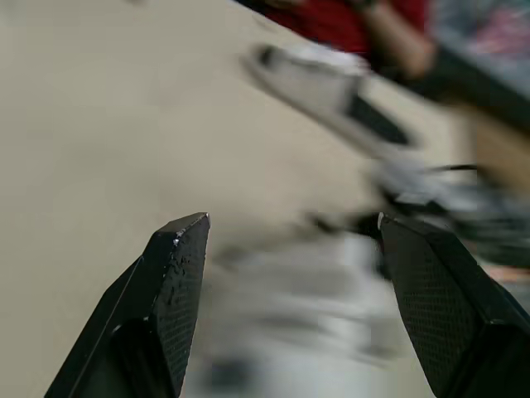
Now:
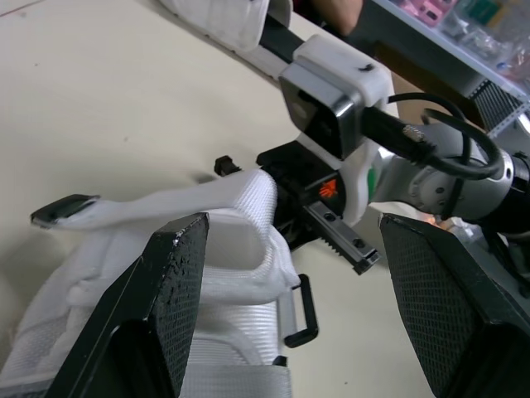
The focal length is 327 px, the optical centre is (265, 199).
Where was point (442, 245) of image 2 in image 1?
on the gripper
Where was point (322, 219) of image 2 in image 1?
hidden
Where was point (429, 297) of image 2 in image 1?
on the gripper
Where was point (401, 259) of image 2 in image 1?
on the gripper
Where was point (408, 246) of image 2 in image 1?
on the gripper
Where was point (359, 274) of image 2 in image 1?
hidden
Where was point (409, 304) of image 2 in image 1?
on the gripper
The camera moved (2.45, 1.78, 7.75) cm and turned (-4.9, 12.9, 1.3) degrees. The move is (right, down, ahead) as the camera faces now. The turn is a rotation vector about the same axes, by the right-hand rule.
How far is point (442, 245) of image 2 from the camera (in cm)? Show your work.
Same point in image 1: it moves with the camera, so can't triangulate
Depth by eye ~ 7.4 cm
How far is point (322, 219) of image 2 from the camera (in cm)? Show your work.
Same point in image 1: hidden, so can't triangulate
Depth by eye ~ 17.7 cm
